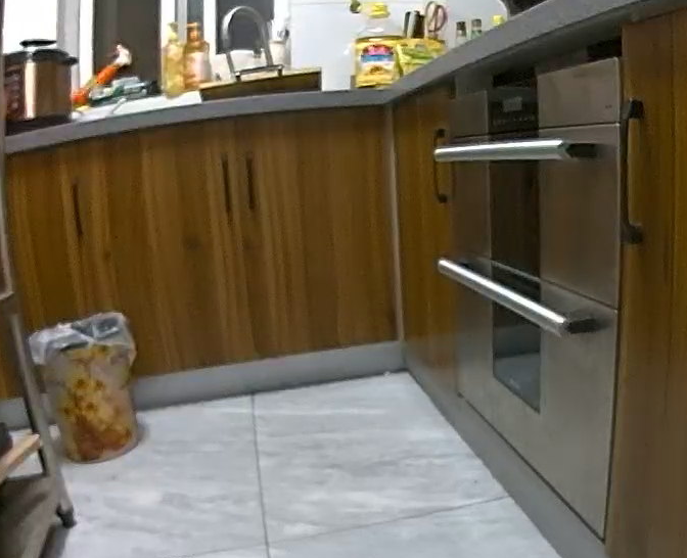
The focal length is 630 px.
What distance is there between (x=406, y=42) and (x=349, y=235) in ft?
2.29

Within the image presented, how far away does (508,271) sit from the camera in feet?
3.18

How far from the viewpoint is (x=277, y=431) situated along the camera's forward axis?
147.3cm

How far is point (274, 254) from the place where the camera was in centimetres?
168.0

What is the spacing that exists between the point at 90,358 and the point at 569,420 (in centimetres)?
104.8

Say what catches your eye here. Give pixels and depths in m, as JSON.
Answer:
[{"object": "tiled floor", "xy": [344, 469], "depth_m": 1.251}]

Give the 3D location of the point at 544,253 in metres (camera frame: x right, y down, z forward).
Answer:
(0.272, -0.038, 0.834)

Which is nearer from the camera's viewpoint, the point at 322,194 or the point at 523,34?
the point at 523,34

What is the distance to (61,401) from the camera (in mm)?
1363

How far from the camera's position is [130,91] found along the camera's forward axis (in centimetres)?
211.9

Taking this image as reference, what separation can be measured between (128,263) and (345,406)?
69.1cm

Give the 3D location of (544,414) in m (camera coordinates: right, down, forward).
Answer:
(0.295, 0.198, 0.880)

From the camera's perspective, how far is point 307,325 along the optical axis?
1.73 meters

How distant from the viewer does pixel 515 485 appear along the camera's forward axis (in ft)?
3.38

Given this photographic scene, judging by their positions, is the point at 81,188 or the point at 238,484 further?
the point at 81,188

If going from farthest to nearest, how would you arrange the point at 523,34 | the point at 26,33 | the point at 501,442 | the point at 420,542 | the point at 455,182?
the point at 26,33, the point at 455,182, the point at 501,442, the point at 420,542, the point at 523,34

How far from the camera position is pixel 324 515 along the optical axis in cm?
108.1

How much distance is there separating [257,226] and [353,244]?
265 mm
